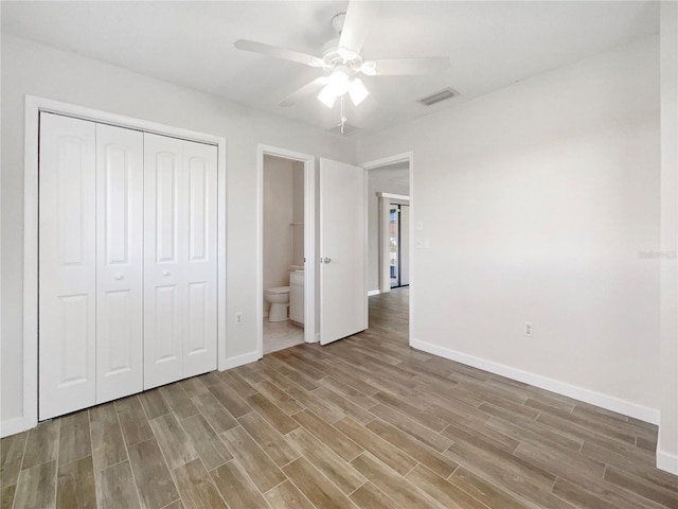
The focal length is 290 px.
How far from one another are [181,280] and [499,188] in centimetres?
290

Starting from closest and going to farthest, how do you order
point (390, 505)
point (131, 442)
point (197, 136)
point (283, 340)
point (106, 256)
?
1. point (390, 505)
2. point (131, 442)
3. point (106, 256)
4. point (197, 136)
5. point (283, 340)

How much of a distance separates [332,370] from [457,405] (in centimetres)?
109

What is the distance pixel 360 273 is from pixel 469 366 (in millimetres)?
1615

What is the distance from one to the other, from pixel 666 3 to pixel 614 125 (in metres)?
0.69

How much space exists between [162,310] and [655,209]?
3.63 metres

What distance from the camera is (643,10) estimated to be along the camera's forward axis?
5.53ft

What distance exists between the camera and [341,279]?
3.55m

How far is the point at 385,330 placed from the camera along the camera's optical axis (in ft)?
12.9

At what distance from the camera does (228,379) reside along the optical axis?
2561 mm

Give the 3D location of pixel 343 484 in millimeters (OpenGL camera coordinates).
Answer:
(24, -1138, -1456)

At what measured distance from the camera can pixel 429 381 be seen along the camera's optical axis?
2.53 metres

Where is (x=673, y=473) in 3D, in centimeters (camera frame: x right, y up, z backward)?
(173, -113, -152)

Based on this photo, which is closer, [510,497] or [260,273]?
[510,497]

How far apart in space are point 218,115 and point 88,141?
1026 millimetres

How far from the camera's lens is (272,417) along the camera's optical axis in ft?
6.57

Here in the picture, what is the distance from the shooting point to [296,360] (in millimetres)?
2959

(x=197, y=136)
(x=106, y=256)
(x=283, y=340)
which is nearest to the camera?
(x=106, y=256)

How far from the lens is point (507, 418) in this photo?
6.53 feet

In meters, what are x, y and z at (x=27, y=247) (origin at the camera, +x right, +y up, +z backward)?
(-1.99, 0.04, -1.88)

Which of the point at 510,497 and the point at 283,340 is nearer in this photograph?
the point at 510,497

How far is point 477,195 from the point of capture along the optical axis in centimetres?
276

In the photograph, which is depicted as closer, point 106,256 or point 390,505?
point 390,505
